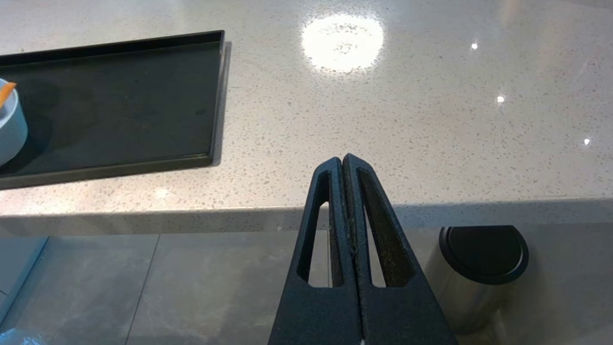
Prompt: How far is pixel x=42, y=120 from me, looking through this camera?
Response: approx. 41.6cm

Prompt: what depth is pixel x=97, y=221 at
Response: approx. 33.0cm

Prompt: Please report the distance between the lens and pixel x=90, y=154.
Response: approx. 37.4cm

